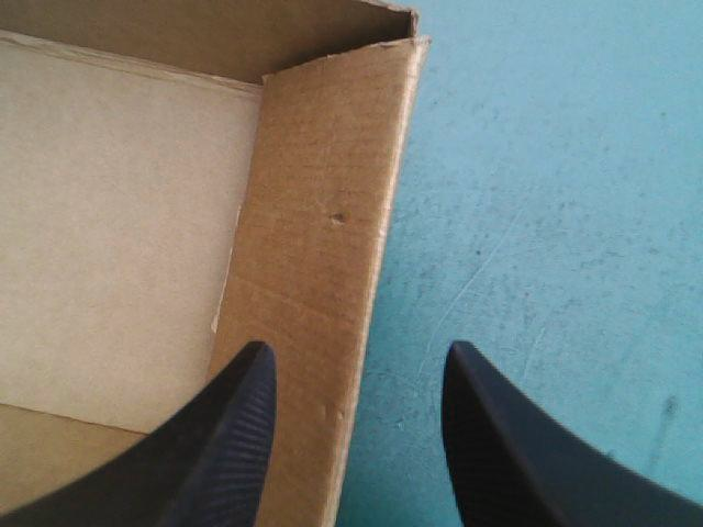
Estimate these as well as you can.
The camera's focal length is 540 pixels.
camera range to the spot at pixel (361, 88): 17.5 centimetres
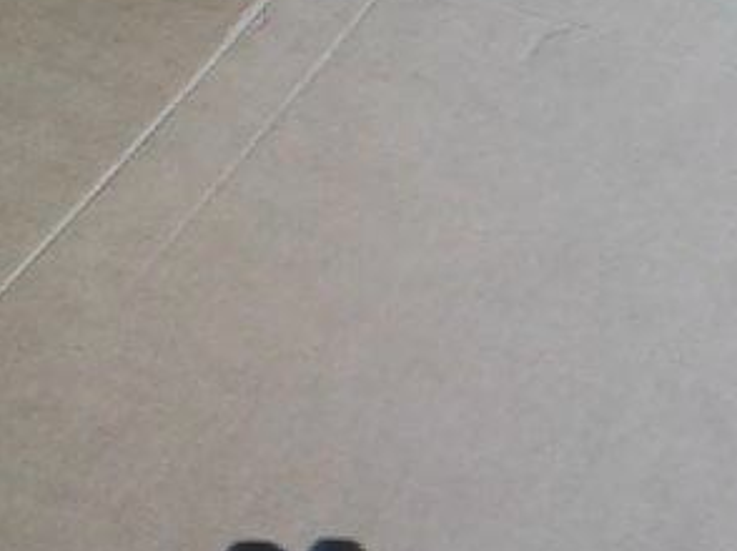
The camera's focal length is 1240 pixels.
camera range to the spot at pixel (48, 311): 30.7 centimetres
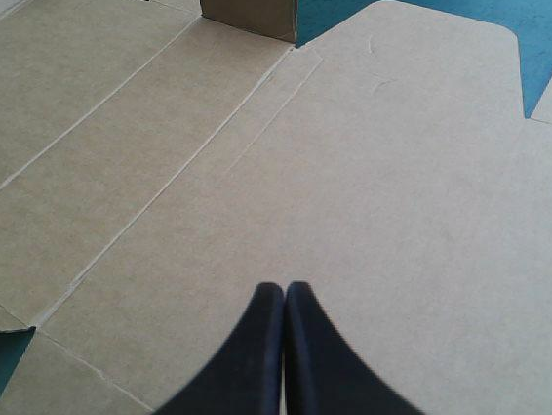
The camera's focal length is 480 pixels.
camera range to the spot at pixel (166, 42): 40.8 centimetres
